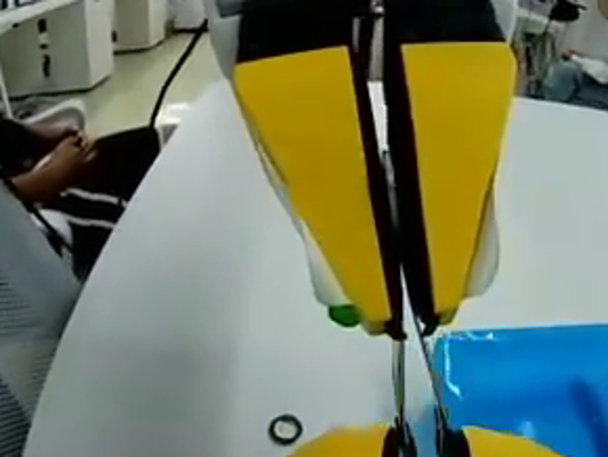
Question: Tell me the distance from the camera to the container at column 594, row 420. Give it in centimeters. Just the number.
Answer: 20

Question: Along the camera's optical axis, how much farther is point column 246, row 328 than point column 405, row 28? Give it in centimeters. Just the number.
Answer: 20

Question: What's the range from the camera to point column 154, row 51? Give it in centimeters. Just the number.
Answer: 371

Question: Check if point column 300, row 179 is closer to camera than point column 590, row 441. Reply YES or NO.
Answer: YES

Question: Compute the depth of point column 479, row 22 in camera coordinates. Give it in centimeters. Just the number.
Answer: 8

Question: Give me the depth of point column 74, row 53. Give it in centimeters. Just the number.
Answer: 282

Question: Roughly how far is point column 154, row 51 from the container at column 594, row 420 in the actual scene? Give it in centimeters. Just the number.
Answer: 422

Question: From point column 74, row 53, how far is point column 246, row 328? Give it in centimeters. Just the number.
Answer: 336

